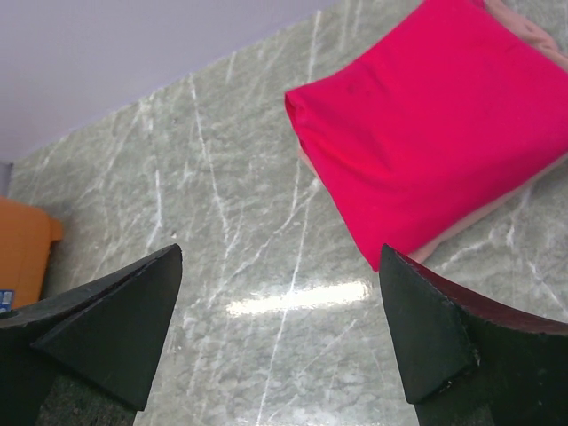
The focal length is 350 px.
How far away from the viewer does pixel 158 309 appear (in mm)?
124

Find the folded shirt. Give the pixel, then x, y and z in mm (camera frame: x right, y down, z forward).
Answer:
(435, 142), at (135, -64, 325)

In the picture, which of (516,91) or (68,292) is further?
(516,91)

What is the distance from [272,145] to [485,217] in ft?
0.91

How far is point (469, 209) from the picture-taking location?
0.31 m

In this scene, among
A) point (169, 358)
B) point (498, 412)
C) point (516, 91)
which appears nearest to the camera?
point (498, 412)

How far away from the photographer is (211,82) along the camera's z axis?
576 mm

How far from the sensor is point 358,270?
0.39m

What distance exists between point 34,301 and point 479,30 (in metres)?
0.74

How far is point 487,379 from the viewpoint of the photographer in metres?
0.07

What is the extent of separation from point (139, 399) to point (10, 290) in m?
0.60

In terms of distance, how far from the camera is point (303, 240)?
1.399ft

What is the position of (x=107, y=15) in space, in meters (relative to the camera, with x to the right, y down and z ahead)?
(-0.263, -0.280, 0.495)

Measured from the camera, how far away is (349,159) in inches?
14.07

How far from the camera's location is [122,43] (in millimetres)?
542

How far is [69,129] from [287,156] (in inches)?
21.25

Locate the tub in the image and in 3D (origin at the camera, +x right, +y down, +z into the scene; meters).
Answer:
(22,257), at (-0.448, 0.078, 0.575)

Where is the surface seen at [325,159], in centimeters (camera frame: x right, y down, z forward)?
(3.6, -5.5, 37.1)

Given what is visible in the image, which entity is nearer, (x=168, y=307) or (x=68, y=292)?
(x=68, y=292)
